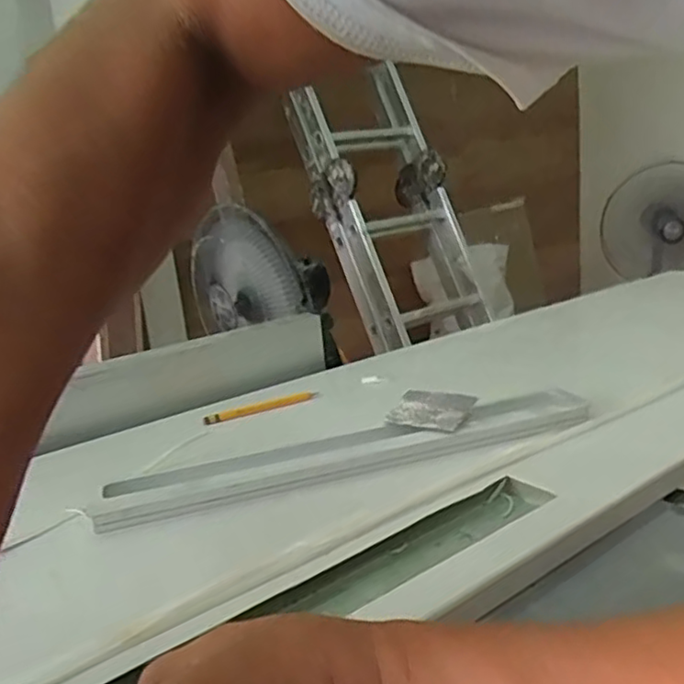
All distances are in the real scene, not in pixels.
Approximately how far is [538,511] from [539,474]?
0.047 m

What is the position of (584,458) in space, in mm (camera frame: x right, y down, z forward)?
(180, 87, 496)

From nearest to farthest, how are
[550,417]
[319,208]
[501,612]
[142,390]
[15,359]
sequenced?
[15,359]
[501,612]
[550,417]
[142,390]
[319,208]

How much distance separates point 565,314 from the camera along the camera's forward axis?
3.102ft

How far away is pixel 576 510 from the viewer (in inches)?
16.94

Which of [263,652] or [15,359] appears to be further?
[263,652]

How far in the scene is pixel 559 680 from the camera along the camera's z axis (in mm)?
238

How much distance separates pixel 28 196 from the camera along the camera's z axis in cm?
21.2

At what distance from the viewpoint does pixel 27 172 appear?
21.4 cm

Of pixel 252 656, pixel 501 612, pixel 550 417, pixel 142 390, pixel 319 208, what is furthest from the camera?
pixel 319 208

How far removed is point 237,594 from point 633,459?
30.1 centimetres

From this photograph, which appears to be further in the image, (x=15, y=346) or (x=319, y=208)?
(x=319, y=208)

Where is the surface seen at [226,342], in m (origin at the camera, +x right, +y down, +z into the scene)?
(-0.123, 0.001, 0.713)

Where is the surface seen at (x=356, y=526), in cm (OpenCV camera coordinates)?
(0.9, 11.6, 42.1)

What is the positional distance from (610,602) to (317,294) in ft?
3.840

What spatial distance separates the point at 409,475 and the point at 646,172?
2397mm

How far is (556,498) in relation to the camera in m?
0.441

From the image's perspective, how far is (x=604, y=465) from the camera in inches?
18.95

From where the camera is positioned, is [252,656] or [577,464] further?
[577,464]

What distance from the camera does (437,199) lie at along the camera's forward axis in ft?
6.402

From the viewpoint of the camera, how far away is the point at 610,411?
56.4 centimetres

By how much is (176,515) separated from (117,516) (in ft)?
0.126

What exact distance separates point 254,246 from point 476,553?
1.011 meters
